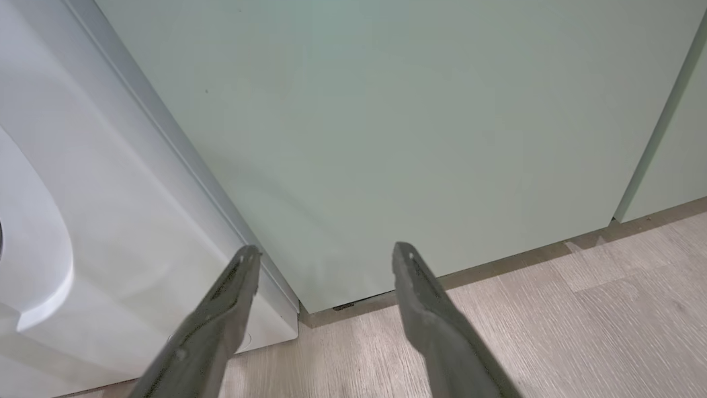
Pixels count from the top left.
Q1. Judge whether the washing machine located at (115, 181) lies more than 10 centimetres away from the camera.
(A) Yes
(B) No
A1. (A) Yes

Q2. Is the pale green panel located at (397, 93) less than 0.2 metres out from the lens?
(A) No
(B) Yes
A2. (A) No

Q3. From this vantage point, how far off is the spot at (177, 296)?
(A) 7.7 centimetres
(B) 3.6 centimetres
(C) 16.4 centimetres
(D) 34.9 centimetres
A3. (D) 34.9 centimetres

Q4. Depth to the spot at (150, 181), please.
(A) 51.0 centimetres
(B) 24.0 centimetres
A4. (B) 24.0 centimetres

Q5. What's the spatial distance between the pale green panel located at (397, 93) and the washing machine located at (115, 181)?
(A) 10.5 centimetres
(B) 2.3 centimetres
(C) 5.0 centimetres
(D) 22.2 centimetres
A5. (D) 22.2 centimetres

